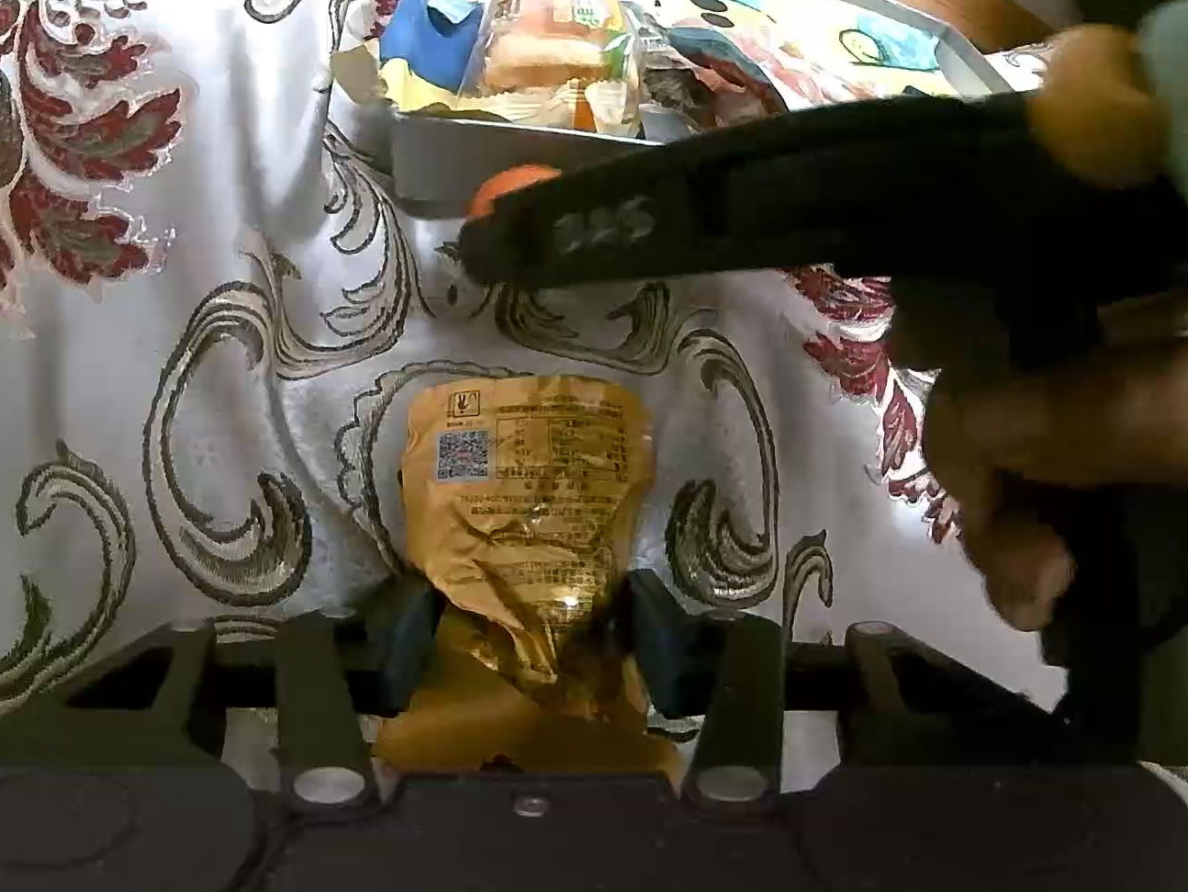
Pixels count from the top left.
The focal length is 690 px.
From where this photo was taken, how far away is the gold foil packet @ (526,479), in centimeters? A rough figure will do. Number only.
14

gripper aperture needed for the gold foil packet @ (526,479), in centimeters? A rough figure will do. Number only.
5

